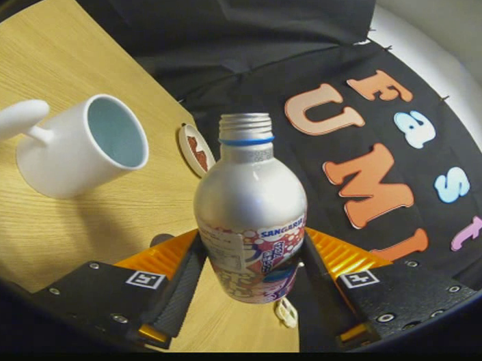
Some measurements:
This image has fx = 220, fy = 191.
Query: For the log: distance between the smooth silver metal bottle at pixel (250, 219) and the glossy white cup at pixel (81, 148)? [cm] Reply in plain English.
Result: The 3D distance between the smooth silver metal bottle at pixel (250, 219) and the glossy white cup at pixel (81, 148) comes to 11.9 cm.
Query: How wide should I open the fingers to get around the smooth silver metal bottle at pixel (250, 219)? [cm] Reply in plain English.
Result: The span of the smooth silver metal bottle at pixel (250, 219) from edge to edge is 6.0 cm.
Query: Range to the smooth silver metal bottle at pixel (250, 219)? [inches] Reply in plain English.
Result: In camera coordinates, the smooth silver metal bottle at pixel (250, 219) has a depth of 4.0 in.
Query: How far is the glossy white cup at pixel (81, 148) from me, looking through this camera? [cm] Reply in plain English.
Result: The distance from the camera to the glossy white cup at pixel (81, 148) is 11.8 cm.
